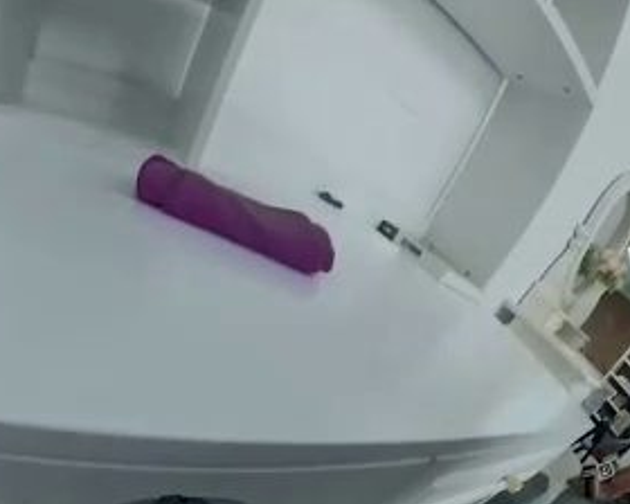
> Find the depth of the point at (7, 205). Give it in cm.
13.3 centimeters.
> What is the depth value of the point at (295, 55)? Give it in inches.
24.3 inches.
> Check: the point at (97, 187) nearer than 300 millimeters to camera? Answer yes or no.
Yes.
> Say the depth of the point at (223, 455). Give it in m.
0.103 meters.
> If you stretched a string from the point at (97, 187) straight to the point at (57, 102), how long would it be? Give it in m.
0.392 meters.
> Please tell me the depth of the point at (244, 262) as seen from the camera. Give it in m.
0.229 meters.
